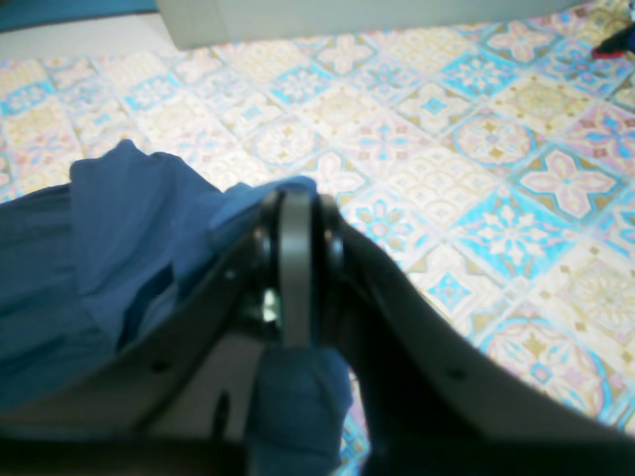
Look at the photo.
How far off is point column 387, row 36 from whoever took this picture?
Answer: about 56.7 centimeters
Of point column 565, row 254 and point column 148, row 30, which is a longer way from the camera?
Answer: point column 148, row 30
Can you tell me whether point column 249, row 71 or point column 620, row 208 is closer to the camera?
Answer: point column 620, row 208
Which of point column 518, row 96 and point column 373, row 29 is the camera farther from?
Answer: point column 373, row 29
